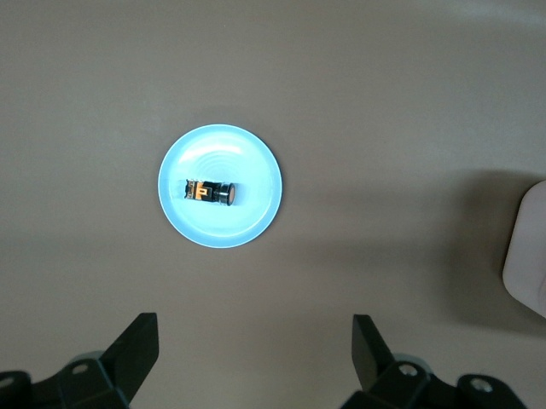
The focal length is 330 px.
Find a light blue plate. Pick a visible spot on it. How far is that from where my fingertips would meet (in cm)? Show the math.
Where the fingertips would meet: pixel (254, 333), depth ≈ 16.4 cm
Light blue plate: pixel (226, 153), depth ≈ 50.5 cm
Ahead = object depth - fingertip depth = 50.5 - 16.4 = 34.1 cm
Right of the fingertips ≈ -6.5 cm
Down from the fingertips ≈ -14.5 cm
Distance = sqrt(ahead^2 + right^2 + down^2) = sqrt(34.1^2 + (-6.5)^2 + (-14.5)^2) = 37.6 cm
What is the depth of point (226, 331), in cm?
54.7
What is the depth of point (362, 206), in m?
0.519
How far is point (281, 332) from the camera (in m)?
0.546
